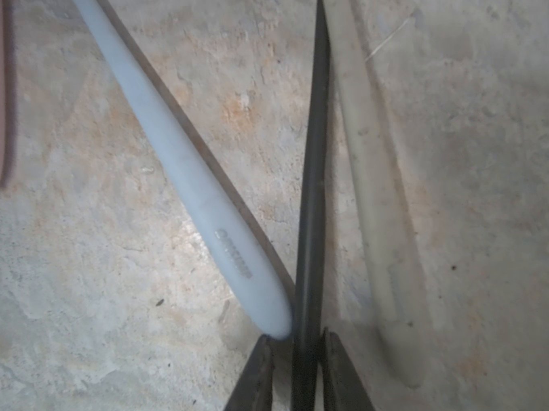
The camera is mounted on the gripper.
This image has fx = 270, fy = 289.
Teleop check: in the wrist view, should I jog up or down to line up with the toothbrush at <240, 258>, and how far? 3 centimeters up
How deep is the toothbrush at <240, 258> relative to the fingertips, in the gripper's pointing direction? 1 centimeter
Does the toothbrush at <240, 258> appear on the left or right relative to the tool tip? left
